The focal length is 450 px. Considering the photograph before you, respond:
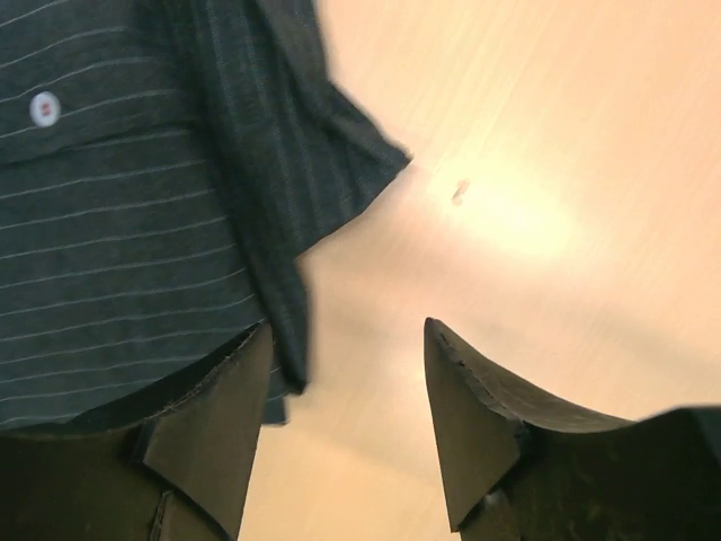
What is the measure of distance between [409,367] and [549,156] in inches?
4.76

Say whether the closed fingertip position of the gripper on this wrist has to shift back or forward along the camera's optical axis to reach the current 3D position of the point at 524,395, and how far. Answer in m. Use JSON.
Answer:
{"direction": "back", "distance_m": 0.066}

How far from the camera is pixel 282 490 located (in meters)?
0.238

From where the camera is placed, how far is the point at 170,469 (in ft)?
0.236

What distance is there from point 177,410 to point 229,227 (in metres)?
0.123

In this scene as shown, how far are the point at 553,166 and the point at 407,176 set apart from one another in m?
0.068

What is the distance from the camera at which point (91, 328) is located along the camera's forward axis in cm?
19.2

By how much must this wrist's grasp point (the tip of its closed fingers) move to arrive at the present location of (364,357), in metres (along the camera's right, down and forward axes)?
(0.006, 0.023, 0.074)

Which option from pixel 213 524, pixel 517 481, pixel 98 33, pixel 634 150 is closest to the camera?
pixel 517 481

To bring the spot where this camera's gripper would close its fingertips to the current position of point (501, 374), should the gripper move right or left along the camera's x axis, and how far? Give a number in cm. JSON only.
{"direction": "right", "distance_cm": 3.5}

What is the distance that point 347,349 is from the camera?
0.222 metres

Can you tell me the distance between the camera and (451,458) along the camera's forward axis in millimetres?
108

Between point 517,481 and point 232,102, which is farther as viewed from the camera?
point 232,102

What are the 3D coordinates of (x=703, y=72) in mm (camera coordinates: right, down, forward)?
(152, -90, 197)

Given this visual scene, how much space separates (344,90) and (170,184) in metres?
0.084

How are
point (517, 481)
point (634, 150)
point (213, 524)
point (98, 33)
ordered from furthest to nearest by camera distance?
point (634, 150) → point (98, 33) → point (213, 524) → point (517, 481)

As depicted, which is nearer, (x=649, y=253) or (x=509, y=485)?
(x=509, y=485)

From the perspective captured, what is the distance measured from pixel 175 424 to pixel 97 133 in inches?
5.59

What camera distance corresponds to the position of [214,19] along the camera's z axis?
0.173 m

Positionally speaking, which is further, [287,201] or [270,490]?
[270,490]

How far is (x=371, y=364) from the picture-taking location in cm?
22.4

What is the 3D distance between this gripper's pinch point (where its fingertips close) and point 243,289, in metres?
0.067

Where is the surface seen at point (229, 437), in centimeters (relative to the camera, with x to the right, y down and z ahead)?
(-3.1, 3.8, 10.2)

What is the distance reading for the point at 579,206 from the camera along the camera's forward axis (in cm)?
20.8

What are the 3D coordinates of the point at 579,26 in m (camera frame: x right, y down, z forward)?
(0.095, -0.108, 0.193)

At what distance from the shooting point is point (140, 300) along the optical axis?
189mm

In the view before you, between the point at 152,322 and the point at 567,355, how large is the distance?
198 mm
